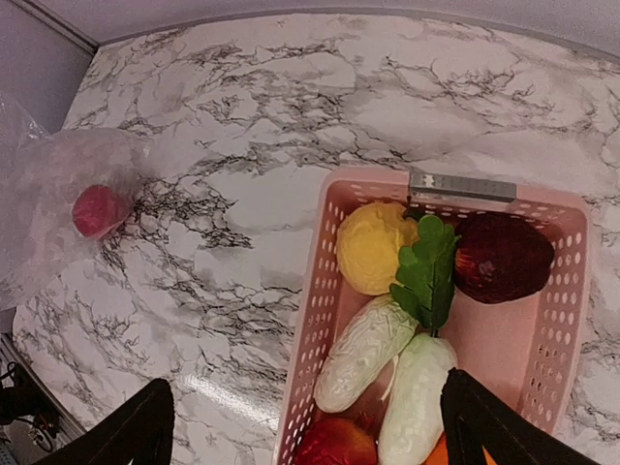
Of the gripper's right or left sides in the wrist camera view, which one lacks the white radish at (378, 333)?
left
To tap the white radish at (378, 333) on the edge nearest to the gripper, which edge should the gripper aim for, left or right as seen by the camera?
left
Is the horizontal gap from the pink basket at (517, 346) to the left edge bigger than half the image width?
yes
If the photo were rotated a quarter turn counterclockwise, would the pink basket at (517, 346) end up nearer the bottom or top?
top
